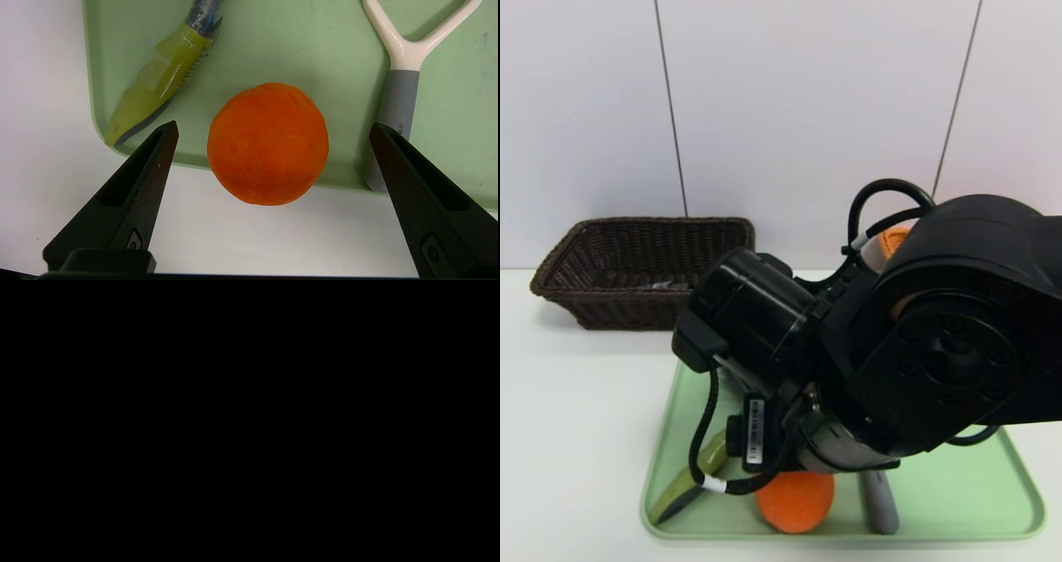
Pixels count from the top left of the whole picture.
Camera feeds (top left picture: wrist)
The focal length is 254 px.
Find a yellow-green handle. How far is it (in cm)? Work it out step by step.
Pixel: (163, 82)
Edges: (137, 77), (170, 101)
Size in the image = sqrt((170 - 137)**2 + (101 - 77)**2) = 41 px
Actual size ~ 2.9 cm
Depth = focal length * actual size / size in the image = 254 * 2.9 / 41 = 18.0 cm
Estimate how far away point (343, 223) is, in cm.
21.1
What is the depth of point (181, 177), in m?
0.223
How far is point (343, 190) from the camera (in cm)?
20.5
